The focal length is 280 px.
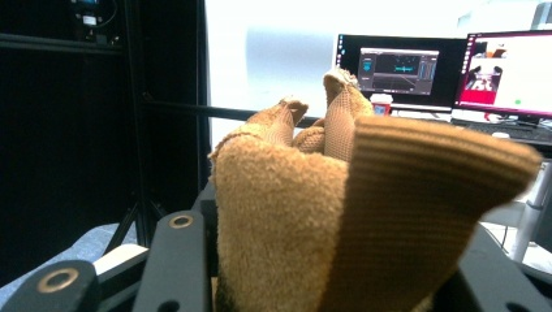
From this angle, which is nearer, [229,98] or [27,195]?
[27,195]

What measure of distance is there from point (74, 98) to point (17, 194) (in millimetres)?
406

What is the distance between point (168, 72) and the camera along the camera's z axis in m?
1.289

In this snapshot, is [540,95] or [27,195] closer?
[27,195]

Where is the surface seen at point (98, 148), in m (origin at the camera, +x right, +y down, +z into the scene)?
(-0.790, -0.030, 1.255)

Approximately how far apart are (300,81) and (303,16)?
1.061 ft

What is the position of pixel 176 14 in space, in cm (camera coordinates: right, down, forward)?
(-42.7, -60.7, 121.3)

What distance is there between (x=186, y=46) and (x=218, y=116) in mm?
357

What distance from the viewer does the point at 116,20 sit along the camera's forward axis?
118.2cm

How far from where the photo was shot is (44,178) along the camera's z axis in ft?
3.532

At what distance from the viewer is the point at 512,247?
1423mm

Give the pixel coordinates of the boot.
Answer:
[363,215]

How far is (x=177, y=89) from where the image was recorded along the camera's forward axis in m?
1.301

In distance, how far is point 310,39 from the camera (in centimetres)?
146.1

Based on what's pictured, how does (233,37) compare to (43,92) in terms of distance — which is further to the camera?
(233,37)

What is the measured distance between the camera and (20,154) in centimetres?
98.7

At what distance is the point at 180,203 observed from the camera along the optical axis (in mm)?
1517

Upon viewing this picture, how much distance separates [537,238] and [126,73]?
2.215m
